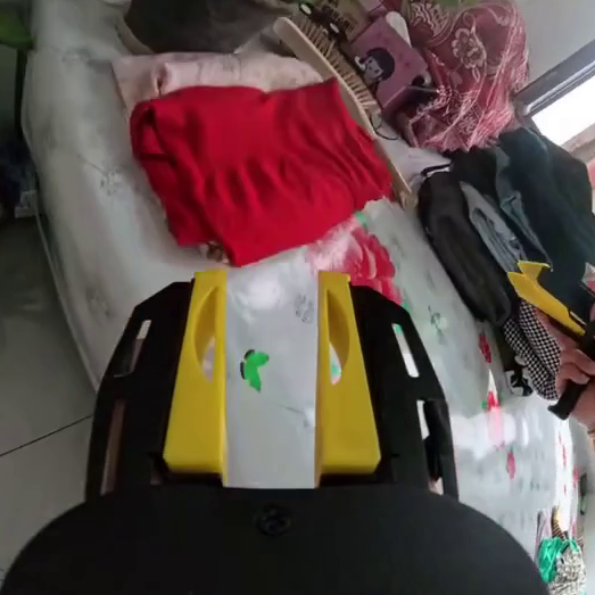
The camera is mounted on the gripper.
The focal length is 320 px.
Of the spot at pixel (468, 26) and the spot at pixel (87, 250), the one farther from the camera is the spot at pixel (468, 26).
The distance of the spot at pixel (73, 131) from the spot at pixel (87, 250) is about 12.0 cm.
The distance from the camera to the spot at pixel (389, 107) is 79.2 cm.
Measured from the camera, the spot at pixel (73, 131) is 22.5 cm away.
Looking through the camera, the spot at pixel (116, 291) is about 22.8 cm away.
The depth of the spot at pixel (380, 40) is 66.9 cm.
